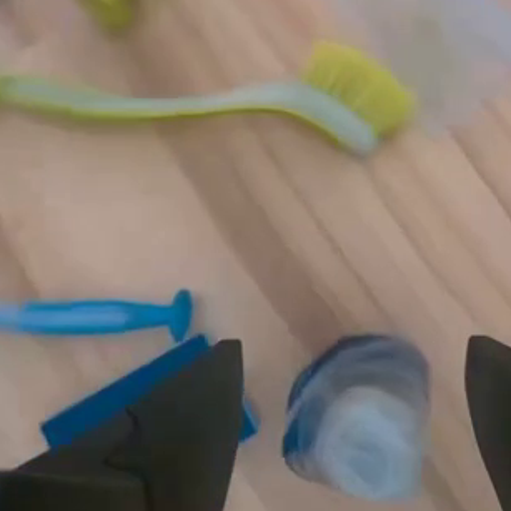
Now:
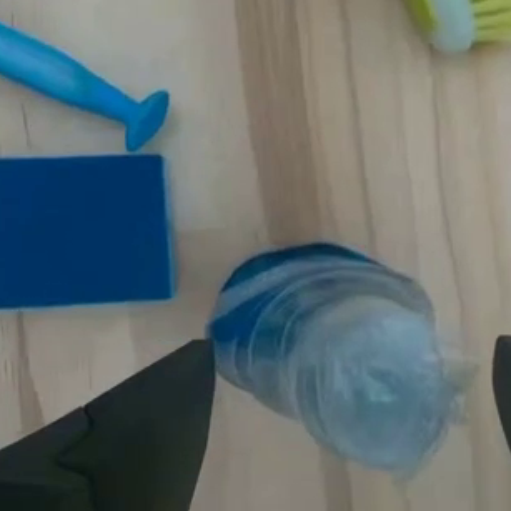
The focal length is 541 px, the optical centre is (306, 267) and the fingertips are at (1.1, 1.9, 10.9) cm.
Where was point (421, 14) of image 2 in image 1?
[334, 142]
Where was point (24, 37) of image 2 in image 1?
[81, 303]
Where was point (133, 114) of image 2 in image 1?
[170, 315]
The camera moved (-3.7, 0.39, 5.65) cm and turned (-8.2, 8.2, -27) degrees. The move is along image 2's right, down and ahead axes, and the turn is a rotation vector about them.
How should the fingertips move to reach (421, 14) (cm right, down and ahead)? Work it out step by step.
Match in image 1: (334, 142)
Lens distortion: small
Corrected for the turn = (334, 142) rotated by (8.2, -8.2, 27) degrees = (333, 70)
Shift in x = 333 − 421 = -88 px
Pixels from centre = 333 − 306 = 27 px
Depth = (focal length × move right − pixels from centre × move ahead) ÷ shift = (541 × (-3.7) − 27 × 5.65) ÷ (-88) = (-2001.7 − 152.55) ÷ (-88) = -2154.25 ÷ (-88) = 24.5 cm
Right of the camera = (x − centre x) × depth ÷ focal length = (421 − 306) × 24.5 ÷ 541 = 5.2 cm
Down from the camera = (y − centre y) × depth ÷ focal length = (14 − 267) × 24.5 ÷ 541 = -11.5 cm
From the fingertips = (right, down, depth) − fingertips = (5.2, -11.5, 24.5) − (1.1, 1.9, 10.9) = (4.1, -13.4, 13.6) cm
If I closed now, would that point be between the fingertips? no
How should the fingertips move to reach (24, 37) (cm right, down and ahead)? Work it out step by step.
Match in image 1: (81, 303)
Lens distortion: small
Corrected for the turn = (81, 303) rotated by (8.2, -8.2, 27) degrees = (10, 93)
Shift in y = 93 − 37 = 56 px
Pixels from centre = 93 − 267 = -174 px
Depth = (focal length × move down − pixels from centre × move ahead) ÷ shift = (541 × 0.39 − (-174) × 5.65) ÷ 56 = (210.99 − (-983.1)) ÷ 56 = 1194.09 ÷ 56 = 21.3 cm
Right of the camera ≈ -11.3 cm
Down from the camera ≈ -9.1 cm
From the fingertips = (right, down, depth) − fingertips = (-11.3, -9.1, 21.3) − (1.1, 1.9, 10.9) = (-12.4, -11.0, 10.4) cm
If I closed now, would that point be between the fingertips? no
